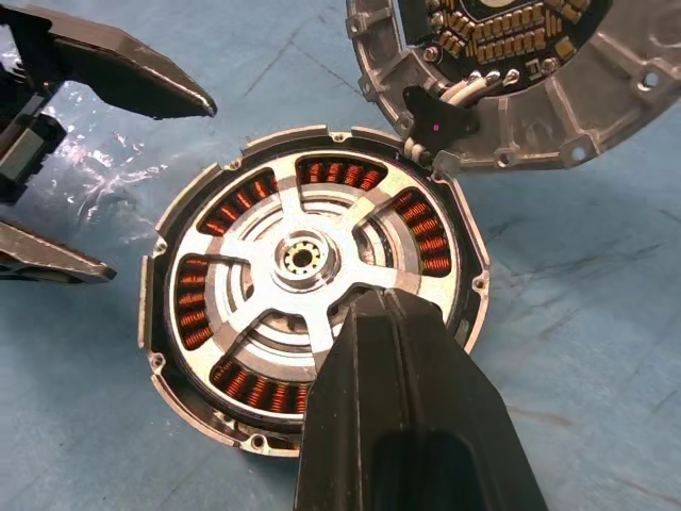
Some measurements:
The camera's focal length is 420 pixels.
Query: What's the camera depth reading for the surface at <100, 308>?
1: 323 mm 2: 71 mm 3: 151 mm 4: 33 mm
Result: 3: 151 mm
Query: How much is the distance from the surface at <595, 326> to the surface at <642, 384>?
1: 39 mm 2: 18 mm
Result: 2: 18 mm
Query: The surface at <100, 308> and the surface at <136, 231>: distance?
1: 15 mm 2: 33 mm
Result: 2: 33 mm
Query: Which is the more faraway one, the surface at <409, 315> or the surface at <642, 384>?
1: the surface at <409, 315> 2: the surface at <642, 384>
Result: 2: the surface at <642, 384>
